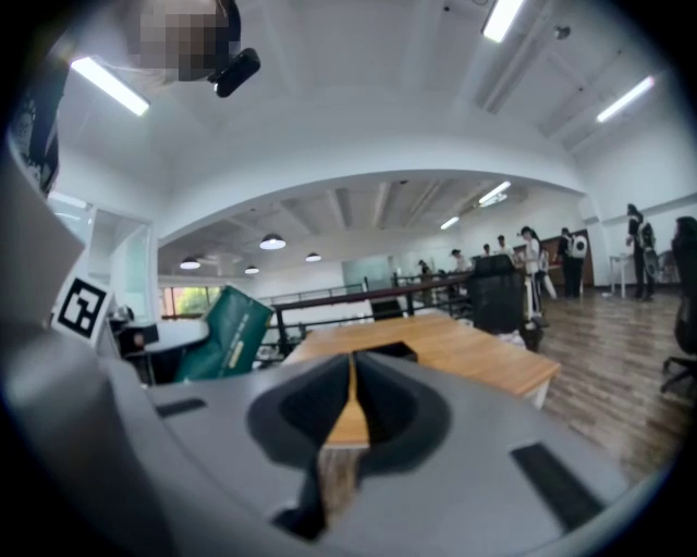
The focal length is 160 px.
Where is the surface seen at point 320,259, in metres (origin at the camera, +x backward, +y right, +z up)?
(-6.291, -1.235, 0.551)

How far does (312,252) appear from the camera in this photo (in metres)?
6.333

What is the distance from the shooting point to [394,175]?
1509 millimetres

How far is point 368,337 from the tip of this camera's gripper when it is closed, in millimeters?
868

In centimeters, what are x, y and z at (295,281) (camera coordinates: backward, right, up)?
(-624.4, -223.4, -30.2)

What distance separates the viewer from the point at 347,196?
4.532m

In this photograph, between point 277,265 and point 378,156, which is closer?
point 378,156

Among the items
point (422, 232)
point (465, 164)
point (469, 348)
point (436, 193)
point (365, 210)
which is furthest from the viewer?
point (422, 232)

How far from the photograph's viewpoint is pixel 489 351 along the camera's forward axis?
0.481 metres

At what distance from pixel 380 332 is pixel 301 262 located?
5.877 meters

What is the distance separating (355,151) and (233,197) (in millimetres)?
1430

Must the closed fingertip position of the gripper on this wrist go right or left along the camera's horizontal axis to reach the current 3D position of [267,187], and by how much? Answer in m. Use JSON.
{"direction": "left", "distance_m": 0.882}

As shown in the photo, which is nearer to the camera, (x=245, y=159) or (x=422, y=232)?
(x=245, y=159)

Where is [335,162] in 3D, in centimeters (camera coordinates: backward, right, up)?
(-147.1, -16.7, 112.5)

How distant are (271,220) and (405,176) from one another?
15.570 feet

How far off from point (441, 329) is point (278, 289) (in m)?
6.453

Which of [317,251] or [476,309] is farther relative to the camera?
[317,251]

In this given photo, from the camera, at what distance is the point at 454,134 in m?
1.459

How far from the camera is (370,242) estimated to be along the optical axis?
624.6 centimetres

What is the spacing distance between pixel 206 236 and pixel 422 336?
676.1cm

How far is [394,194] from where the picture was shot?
4.436 metres

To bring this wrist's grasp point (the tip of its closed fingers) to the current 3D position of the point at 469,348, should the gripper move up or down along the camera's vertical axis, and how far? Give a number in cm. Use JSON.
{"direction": "down", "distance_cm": 25.5}

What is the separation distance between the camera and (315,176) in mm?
1464

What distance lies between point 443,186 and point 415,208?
4.447 feet

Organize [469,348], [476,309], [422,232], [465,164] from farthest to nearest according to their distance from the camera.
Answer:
[422,232] → [465,164] → [476,309] → [469,348]

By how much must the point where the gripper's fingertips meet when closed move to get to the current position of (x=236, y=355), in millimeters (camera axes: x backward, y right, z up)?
(-62, -139, -50)

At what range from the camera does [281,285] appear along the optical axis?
625.6 cm
